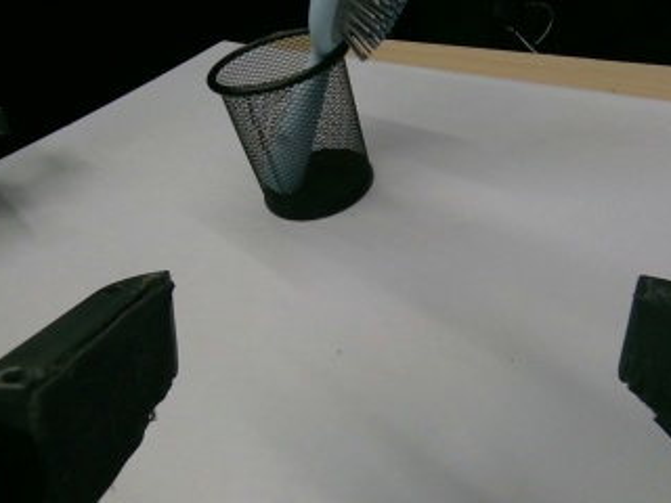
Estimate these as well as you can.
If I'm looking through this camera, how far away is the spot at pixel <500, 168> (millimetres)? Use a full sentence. Along the camera's viewing axis, the spot at pixel <500, 168> is 302 mm out.
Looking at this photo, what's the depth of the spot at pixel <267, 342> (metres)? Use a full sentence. From the viewpoint of this photo, the spot at pixel <267, 342> is 0.248 m away.
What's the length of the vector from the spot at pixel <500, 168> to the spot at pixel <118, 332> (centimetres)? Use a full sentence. The direct distance between the spot at pixel <500, 168> and the spot at pixel <118, 332> works out to 28.1 cm.
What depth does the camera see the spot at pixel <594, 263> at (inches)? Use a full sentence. The distance from the camera to the spot at pixel <594, 263> is 8.9 in.
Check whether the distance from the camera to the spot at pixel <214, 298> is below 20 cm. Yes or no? No
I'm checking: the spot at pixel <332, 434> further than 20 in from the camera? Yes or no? No
